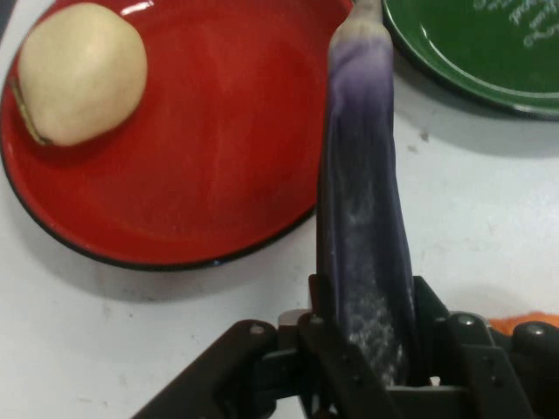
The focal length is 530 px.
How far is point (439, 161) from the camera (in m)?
0.332
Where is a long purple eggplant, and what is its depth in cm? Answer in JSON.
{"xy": [362, 201], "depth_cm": 17.2}
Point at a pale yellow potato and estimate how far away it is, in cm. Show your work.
Position in the image: (81, 72)
Endpoints: (15, 100), (143, 45)
Span in pixels = √((143 - 15)² + (100 - 45)²) = 139 px
Physical span ≈ 8.5 cm
Distance = focal length · physical span / span in pixels = 530 · 8.5 / 139 = 32.4 cm
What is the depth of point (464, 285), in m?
0.305
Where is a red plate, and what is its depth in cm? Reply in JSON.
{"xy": [219, 148], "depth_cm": 35.1}
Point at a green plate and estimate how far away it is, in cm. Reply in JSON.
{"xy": [489, 52], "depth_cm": 35.2}
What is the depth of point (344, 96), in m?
0.182
